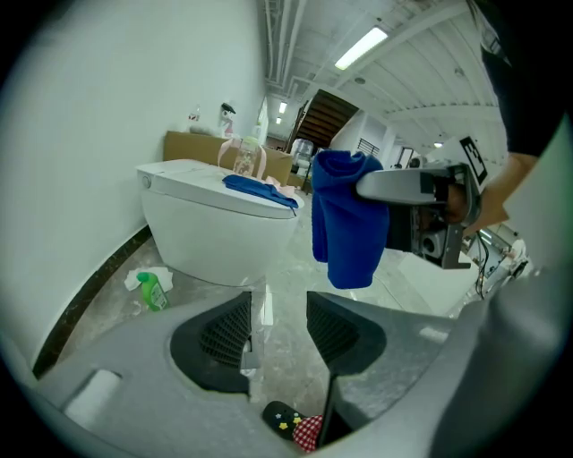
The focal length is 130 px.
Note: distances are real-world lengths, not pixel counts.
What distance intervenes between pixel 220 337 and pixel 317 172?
5.41 inches

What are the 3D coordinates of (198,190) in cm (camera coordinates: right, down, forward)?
(-25.9, -11.4, 37.4)

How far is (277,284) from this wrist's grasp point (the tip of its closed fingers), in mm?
699

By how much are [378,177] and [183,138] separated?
98.0 centimetres

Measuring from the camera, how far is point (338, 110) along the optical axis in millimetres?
2993

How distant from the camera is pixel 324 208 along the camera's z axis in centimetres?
13.2

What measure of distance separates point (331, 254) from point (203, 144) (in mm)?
885

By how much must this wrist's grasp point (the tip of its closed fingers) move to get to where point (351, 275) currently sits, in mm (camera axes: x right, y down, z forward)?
(69, 0, 25)

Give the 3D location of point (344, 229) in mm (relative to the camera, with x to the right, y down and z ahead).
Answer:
(62, 2, 126)

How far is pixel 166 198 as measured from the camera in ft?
1.25

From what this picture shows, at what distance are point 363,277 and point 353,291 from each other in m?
0.90

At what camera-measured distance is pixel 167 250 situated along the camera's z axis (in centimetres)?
52.1

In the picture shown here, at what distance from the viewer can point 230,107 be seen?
118.8 centimetres

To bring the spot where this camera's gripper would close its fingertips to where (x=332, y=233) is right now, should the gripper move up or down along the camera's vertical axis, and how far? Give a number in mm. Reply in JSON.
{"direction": "up", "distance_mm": 47}

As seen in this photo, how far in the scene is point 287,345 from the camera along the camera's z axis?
0.46 meters

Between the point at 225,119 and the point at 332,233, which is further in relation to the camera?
the point at 225,119

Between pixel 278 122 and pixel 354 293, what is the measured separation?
5.46 metres

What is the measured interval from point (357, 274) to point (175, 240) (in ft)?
2.08

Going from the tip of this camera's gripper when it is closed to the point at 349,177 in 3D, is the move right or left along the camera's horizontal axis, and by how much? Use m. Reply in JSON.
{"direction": "right", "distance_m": 0.049}

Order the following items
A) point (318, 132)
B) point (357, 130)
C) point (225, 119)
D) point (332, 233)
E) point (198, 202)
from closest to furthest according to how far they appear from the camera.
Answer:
point (332, 233) → point (198, 202) → point (225, 119) → point (357, 130) → point (318, 132)

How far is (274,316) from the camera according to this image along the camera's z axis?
57.5cm

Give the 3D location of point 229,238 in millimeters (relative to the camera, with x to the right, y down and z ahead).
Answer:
(-190, 39, 473)

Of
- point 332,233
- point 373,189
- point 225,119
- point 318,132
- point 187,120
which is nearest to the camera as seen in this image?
point 373,189

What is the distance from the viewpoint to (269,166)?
747mm

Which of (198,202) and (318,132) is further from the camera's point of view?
(318,132)

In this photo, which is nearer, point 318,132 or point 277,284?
point 277,284

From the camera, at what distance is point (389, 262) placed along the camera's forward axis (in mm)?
1362
